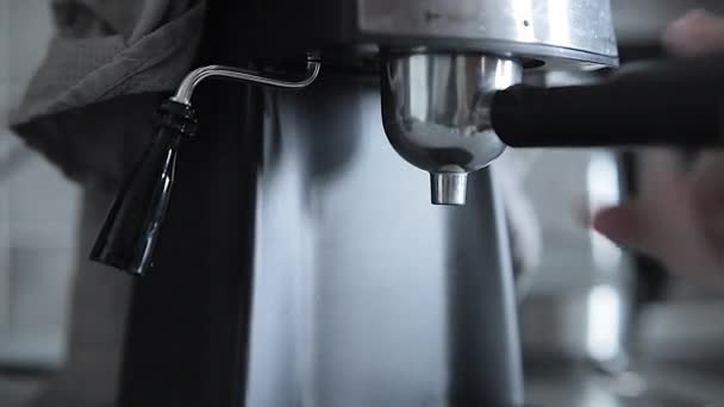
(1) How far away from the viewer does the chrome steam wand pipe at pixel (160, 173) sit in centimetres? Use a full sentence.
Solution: The estimated depth of the chrome steam wand pipe at pixel (160, 173) from the camera is 64.3 centimeters.
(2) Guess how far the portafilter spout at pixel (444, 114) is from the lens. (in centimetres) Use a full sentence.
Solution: Looking through the camera, the portafilter spout at pixel (444, 114) is about 62.1 centimeters away.
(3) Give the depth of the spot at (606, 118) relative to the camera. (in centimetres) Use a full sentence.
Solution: The spot at (606, 118) sits 55.5 centimeters from the camera.
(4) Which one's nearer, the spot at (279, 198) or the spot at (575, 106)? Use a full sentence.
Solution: Of the two, the spot at (279, 198) and the spot at (575, 106), the one nearest the camera is the spot at (575, 106).
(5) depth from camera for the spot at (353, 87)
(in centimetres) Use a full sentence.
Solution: The spot at (353, 87) sits 72.1 centimeters from the camera.
